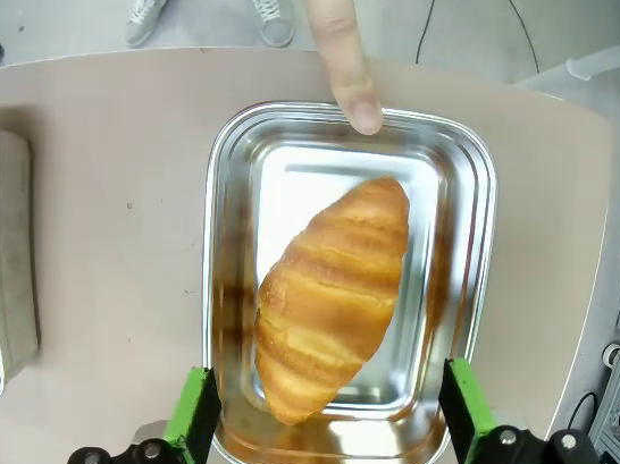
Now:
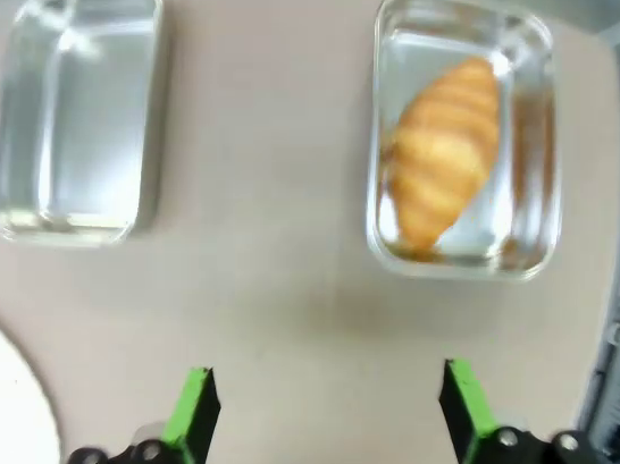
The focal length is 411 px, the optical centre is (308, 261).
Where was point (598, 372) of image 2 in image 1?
[591, 393]
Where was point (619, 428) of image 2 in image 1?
[607, 453]
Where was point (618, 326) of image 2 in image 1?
[615, 347]
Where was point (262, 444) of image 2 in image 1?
out of view
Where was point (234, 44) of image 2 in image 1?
[87, 170]
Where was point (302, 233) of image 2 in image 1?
[172, 386]
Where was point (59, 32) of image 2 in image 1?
out of view
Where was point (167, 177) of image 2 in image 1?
[44, 317]
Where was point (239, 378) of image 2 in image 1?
out of view
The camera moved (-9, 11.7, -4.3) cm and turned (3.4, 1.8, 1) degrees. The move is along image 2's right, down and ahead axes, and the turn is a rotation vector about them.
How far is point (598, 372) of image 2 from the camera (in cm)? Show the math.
Match in image 1: (591, 393)
Lens distortion: too large to triangulate
Depth by eye: about 122.3 cm
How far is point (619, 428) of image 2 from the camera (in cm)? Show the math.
Match in image 1: (607, 453)
Lens distortion: too large to triangulate
Depth by eye: about 107.5 cm
